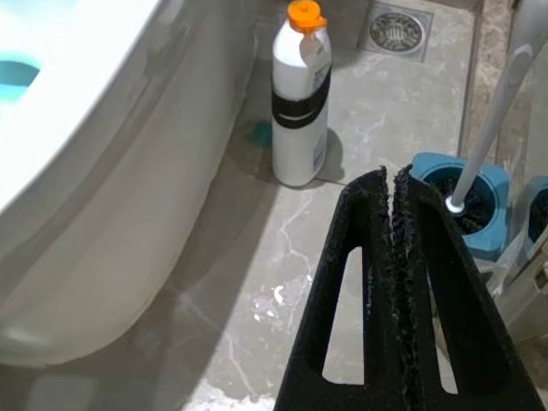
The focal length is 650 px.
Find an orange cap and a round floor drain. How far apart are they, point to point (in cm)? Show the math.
Orange cap: pixel (304, 8), depth ≈ 58.2 cm
Round floor drain: pixel (397, 28), depth ≈ 92.6 cm
Gap in the image plane ≈ 15.3 cm
Depth gap = 92.6 - 58.2 = 34.4 cm
Straight-line distance = sqrt(gap in the image plane^2 + depth gap^2) = sqrt(15.3^2 + 34.4^2) = 37.6 cm
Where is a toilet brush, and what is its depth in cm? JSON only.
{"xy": [472, 183], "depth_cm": 58.0}
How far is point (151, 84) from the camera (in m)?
0.458
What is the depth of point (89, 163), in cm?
40.8
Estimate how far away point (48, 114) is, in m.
0.370
